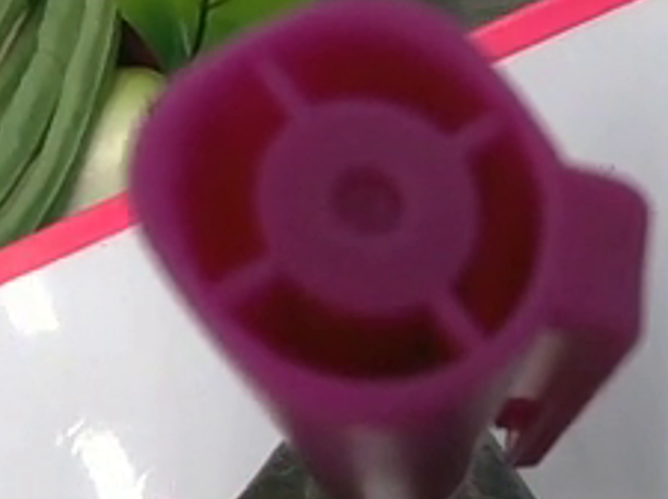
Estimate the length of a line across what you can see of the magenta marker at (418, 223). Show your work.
Physical size ≈ 2.1 cm
Edge pixels: (233, 360), (541, 133)
Apparent size = √((541 − 233)² + (360 − 133)²) = 383 px
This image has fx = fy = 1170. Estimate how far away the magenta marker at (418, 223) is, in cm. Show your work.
Distance from the camera = focal length × physical size ÷ apparent size = 1170 × 2.1 ÷ 383 = 6.4 cm
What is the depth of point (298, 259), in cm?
6.3
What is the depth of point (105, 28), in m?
0.314
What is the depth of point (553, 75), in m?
0.183
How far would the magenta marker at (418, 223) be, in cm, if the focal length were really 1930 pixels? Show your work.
Distance from the camera = focal length × physical size ÷ apparent size = 1930 × 2.1 ÷ 383 = 10.6 cm
